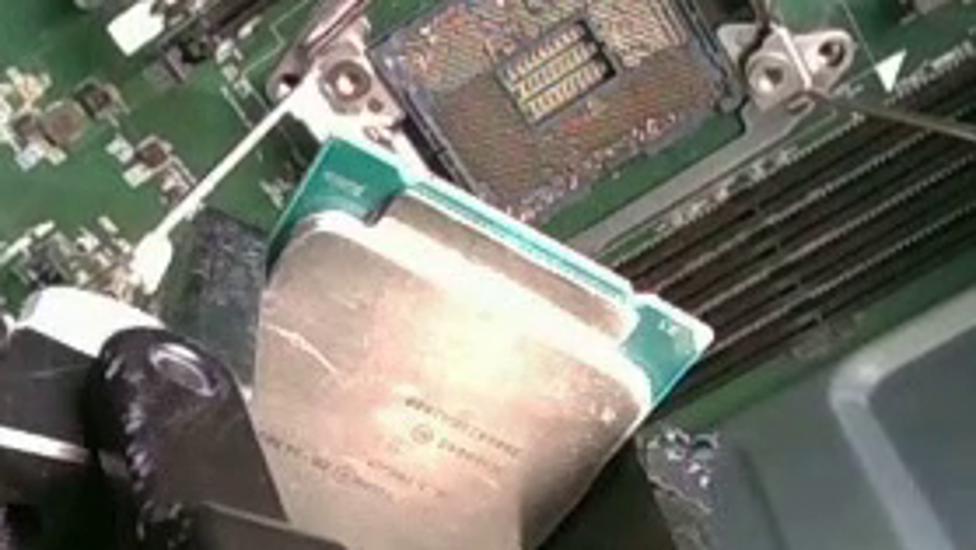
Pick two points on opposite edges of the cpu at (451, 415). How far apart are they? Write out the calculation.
Physical span ≈ 3.9 cm
Edges: (261, 310), (582, 489)
Apparent span = √((582 − 261)² + (489 − 310)²) = 368 px
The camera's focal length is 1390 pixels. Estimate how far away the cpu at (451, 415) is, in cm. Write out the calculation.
Distance = focal length × physical span / apparent span = 1390 × 3.9 / 368 = 14.7 cm
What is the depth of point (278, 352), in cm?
14.2
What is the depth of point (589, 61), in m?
0.279
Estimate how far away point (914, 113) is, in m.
0.282
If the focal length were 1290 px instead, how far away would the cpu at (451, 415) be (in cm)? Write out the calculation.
Distance = focal length × physical span / apparent span = 1290 × 3.9 / 368 = 13.7 cm
